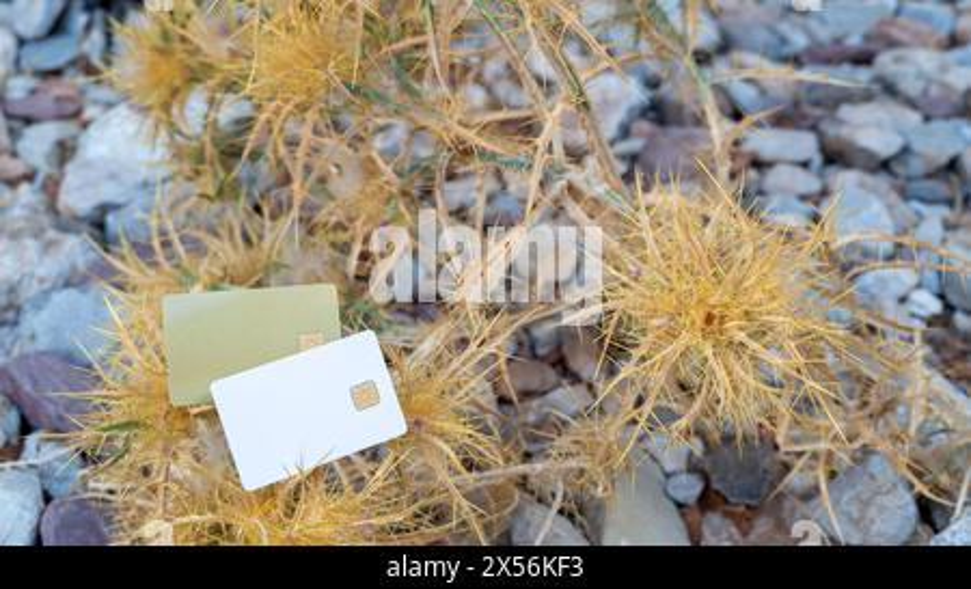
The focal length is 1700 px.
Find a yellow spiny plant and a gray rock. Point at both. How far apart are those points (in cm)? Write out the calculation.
Yellow spiny plant: at (320, 501), depth ≈ 79.8 cm
Gray rock: at (113, 165), depth ≈ 116.5 cm
Offset in the image plane ≈ 25.7 cm
Depth offset = 116.5 - 79.8 = 36.7 cm
Distance = √(offset in the image plane² + depth offset²) = √(25.7² + 36.7²) = 44.8 cm
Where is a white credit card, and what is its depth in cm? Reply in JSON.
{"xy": [307, 408], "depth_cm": 80.8}
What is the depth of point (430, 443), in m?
0.829
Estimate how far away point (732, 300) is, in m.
0.803
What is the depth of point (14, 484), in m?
0.916
